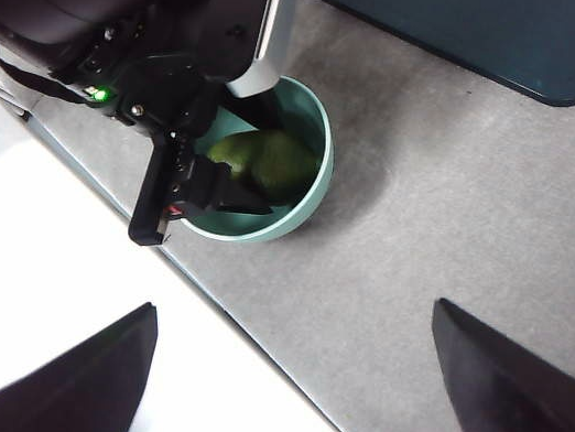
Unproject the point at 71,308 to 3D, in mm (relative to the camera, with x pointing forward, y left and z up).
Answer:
(407, 174, -74)

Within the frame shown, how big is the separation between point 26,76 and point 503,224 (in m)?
0.281

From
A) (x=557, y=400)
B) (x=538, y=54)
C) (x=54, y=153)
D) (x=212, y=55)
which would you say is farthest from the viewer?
(x=54, y=153)

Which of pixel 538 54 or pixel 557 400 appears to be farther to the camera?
pixel 538 54

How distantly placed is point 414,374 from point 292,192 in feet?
0.443

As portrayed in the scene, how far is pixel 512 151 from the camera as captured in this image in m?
0.320

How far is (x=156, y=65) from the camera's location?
0.743 feet

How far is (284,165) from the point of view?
1.028 feet

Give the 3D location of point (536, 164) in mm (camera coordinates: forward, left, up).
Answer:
(312, -158, 32)

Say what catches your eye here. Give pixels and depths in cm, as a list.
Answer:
- pale teal bowl [311,193]: 28.9 cm
- dark flat tray [463,0]: 35.7 cm
- dull green avocado [266,160]: 31.1 cm

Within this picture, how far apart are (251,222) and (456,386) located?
24.8 cm

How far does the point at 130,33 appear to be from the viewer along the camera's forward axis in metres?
0.216

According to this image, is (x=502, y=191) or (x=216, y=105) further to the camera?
(x=502, y=191)

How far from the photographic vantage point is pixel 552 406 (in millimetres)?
76

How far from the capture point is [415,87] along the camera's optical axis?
0.356 meters

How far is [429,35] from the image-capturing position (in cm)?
35.7

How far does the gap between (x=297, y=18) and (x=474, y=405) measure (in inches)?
14.61

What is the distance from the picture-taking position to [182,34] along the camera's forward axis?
0.223m
